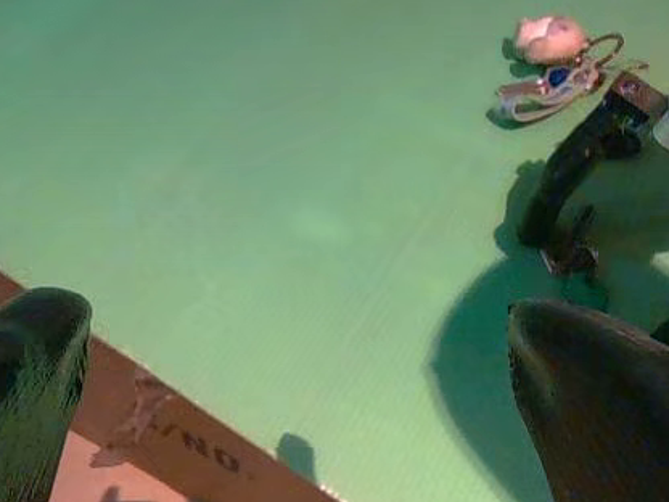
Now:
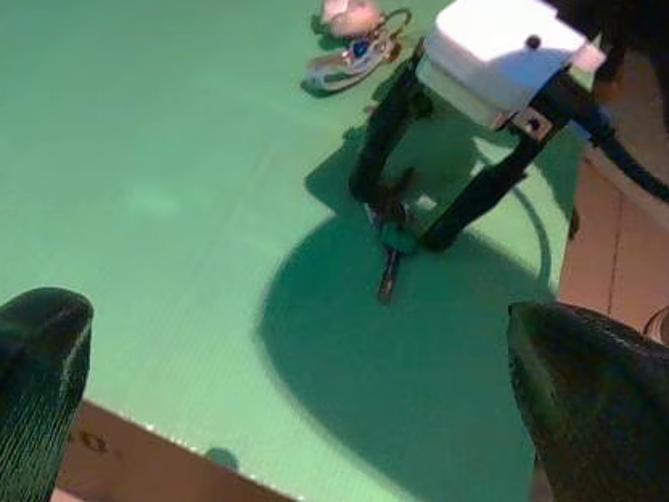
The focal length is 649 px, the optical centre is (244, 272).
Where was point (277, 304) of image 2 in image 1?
[444, 353]
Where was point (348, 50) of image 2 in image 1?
[543, 78]
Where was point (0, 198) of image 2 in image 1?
[167, 212]
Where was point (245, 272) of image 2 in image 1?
[410, 313]
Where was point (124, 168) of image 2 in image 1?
[291, 190]
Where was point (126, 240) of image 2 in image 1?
[287, 266]
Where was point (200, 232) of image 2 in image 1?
[365, 265]
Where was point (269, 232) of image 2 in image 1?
[440, 272]
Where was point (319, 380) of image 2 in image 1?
[485, 444]
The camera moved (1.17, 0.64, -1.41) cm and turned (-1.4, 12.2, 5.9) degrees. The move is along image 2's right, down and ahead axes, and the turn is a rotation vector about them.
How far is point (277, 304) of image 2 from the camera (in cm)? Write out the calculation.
Same point in image 1: (444, 353)
Lens distortion: small
With the camera's turn undone = (444, 353) rotated by (1.4, -12.2, -5.9) degrees = (306, 321)
Shift in x = 306 - 277 = 29 px
Pixels from centre = 306 - 244 = 62 px
Depth = (focal length · move right - pixels from centre · move ahead) / shift = (649 · 1.17 - 62 · (-1.41)) / 29 = (759.33 - (-87.42)) / 29 = 846.75 / 29 = 29.2 cm
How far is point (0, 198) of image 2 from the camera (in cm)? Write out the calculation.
Same point in image 1: (167, 212)
Lens distortion: small
With the camera's turn undone = (167, 212) rotated by (1.4, -12.2, -5.9) degrees = (14, 209)
Shift in x = 14 - 0 = 14 px
Pixels from centre = 14 - 244 = -230 px
Depth = (focal length · move right - pixels from centre · move ahead) / shift = (649 · 1.17 - (-230) · (-1.41)) / 14 = (759.33 - 324.3) / 14 = 435.03 / 14 = 31.1 cm
